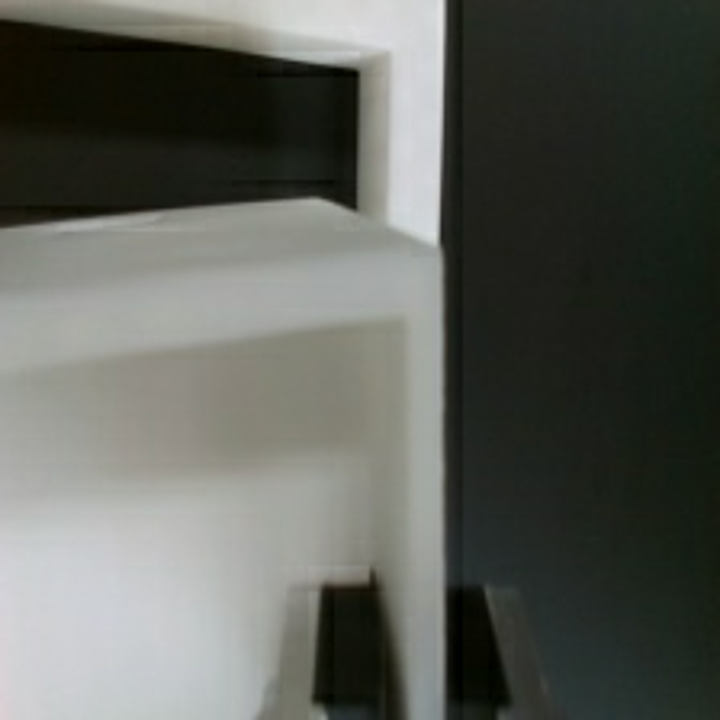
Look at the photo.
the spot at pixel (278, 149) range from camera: 7.3 inches
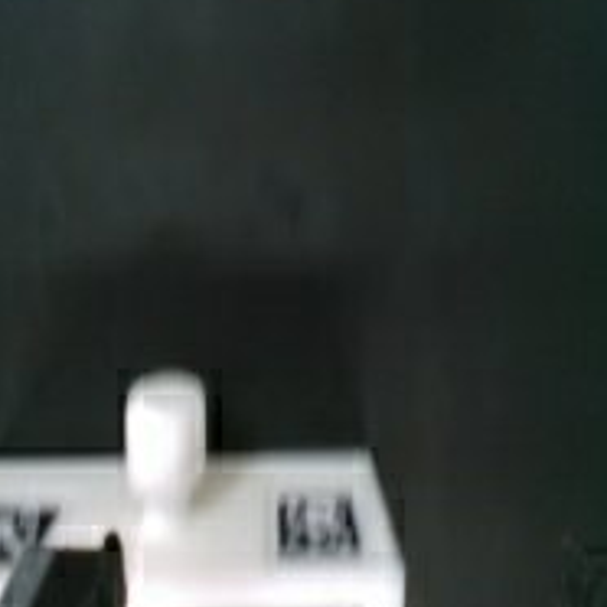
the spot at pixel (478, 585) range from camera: 6.5 inches
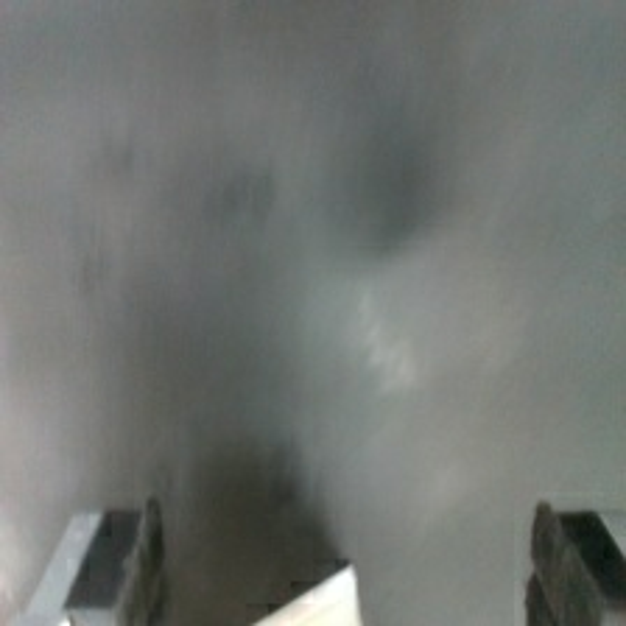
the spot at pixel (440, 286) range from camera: 4.3 inches
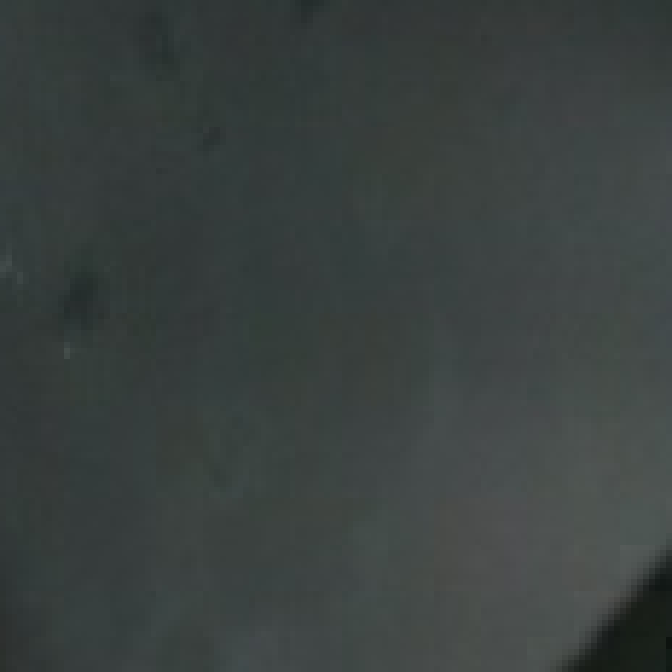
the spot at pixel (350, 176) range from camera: 7.4 inches
